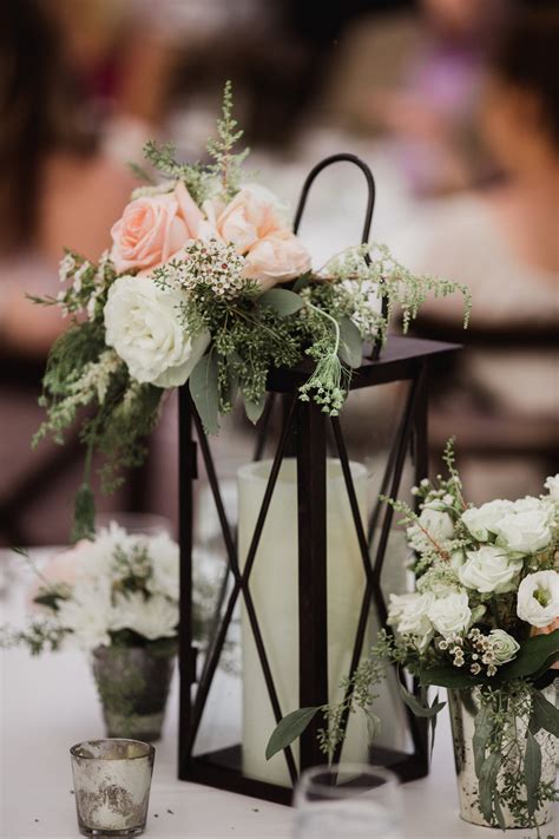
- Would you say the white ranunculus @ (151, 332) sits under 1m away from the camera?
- No
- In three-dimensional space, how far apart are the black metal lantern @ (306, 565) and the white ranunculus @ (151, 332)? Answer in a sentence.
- The 3D distance between the black metal lantern @ (306, 565) and the white ranunculus @ (151, 332) comes to 0.20m.
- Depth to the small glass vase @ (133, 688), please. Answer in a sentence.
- The distance between the lens and the small glass vase @ (133, 688) is 1.72m.
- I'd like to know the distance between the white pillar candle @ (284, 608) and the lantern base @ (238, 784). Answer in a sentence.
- The segment joining the white pillar candle @ (284, 608) and the lantern base @ (238, 784) has a length of 0.14m.
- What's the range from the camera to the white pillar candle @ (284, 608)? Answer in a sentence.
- The distance from the camera to the white pillar candle @ (284, 608) is 1.60m.
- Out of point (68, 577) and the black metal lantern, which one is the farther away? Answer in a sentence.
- Between point (68, 577) and the black metal lantern, the more distant from the lens is point (68, 577).
